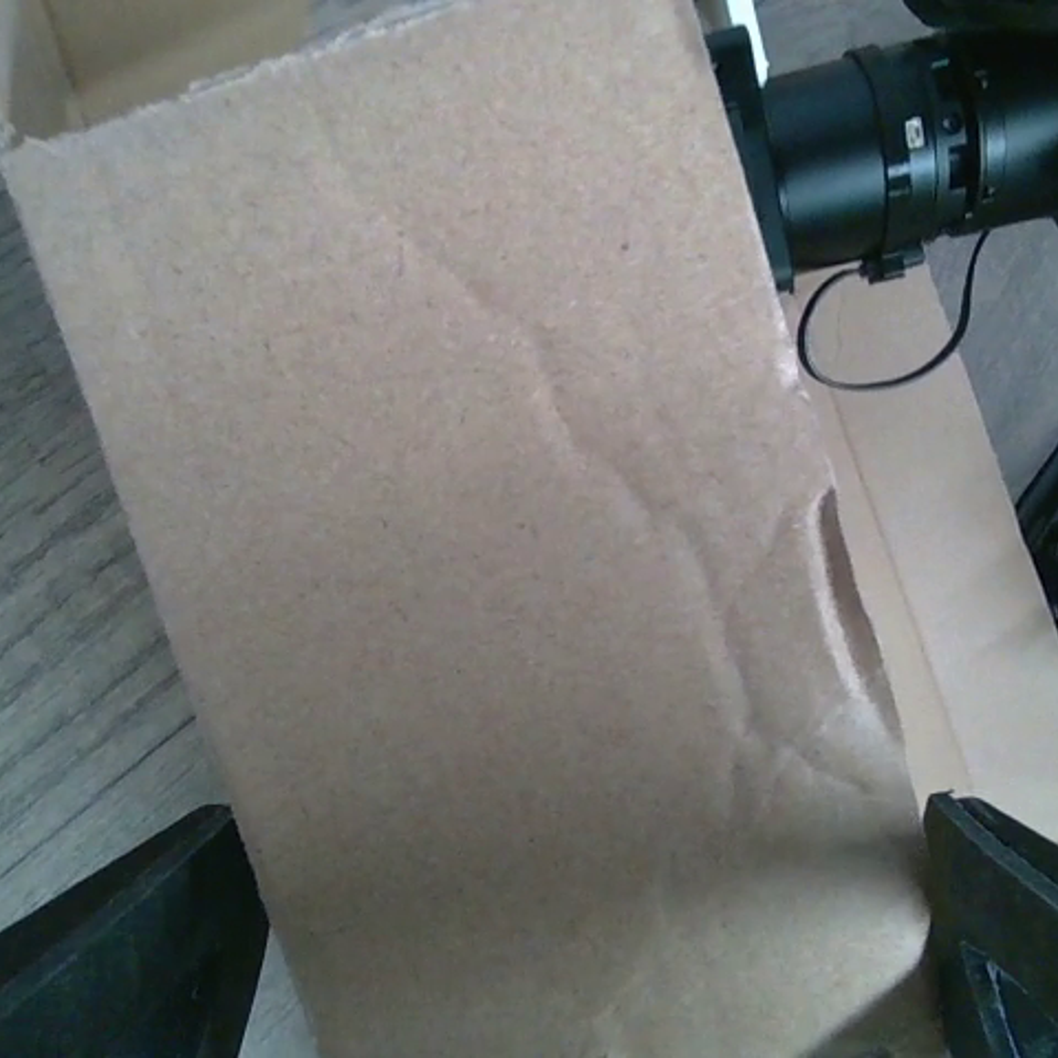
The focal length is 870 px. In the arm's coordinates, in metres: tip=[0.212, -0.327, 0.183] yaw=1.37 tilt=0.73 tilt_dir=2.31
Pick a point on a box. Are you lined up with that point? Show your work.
Box: pixel (594, 638)
Spot straight below the gripper: (591, 851)
Error right in the picture ≈ -0.007 m
Error up in the picture ≈ 0.023 m
Picture right, in the arm's axes = (cos(yaw), sin(yaw)) = (cos(1.37), sin(1.37)) = (0.199, 0.980)
Picture up, in the arm's axes = (-sin(yaw), cos(yaw)) = (-0.980, 0.199)
Move = error right * picture right + error up * picture up = -0.007 * (0.199, 0.980) + 0.023 * (-0.980, 0.199) = (-0.024, -0.002) m
Goal = tip + move = (0.212, -0.327) + (-0.024, -0.002) = (0.188, -0.329) m
Distance to move = sqrt((-0.024)^2 + (-0.002)^2) = 0.024 m
Lined up (within 0.02 m)? 0.024 >= 0.02, so no
